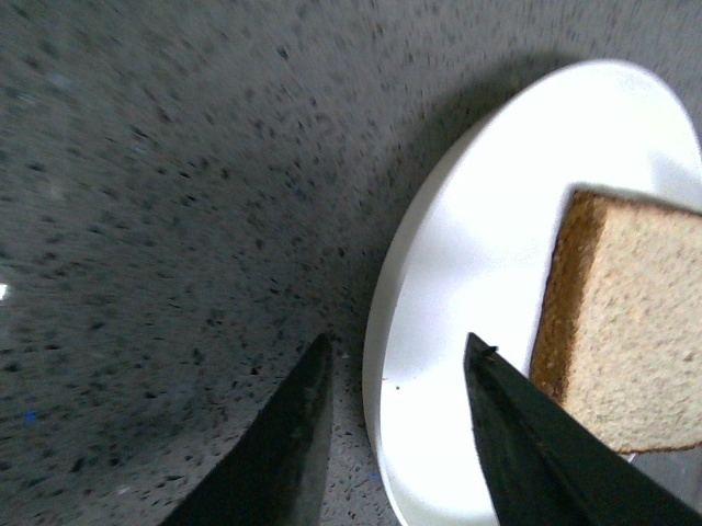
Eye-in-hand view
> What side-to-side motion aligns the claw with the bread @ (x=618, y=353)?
Roughly 3.6 inches to the right for the bread @ (x=618, y=353).
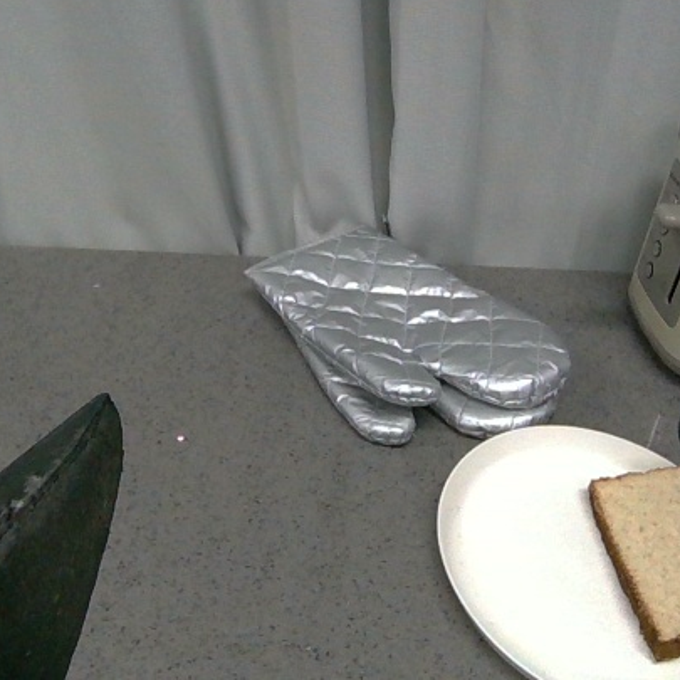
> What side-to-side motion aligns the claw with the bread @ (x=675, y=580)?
Roughly 7.3 inches to the right for the bread @ (x=675, y=580).
